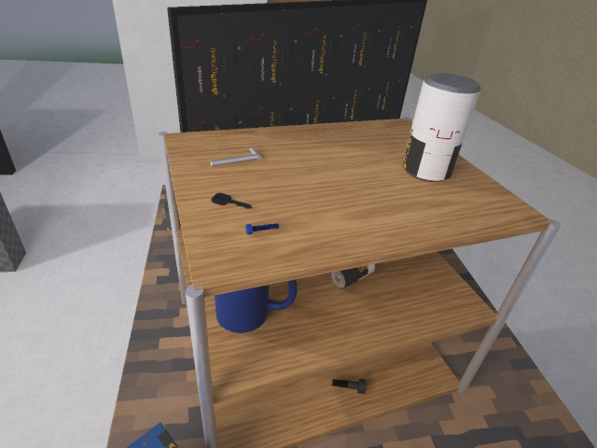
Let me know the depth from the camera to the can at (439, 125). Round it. 47 centimetres
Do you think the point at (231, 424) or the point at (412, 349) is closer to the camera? The point at (231, 424)
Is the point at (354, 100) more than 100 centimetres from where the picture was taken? No
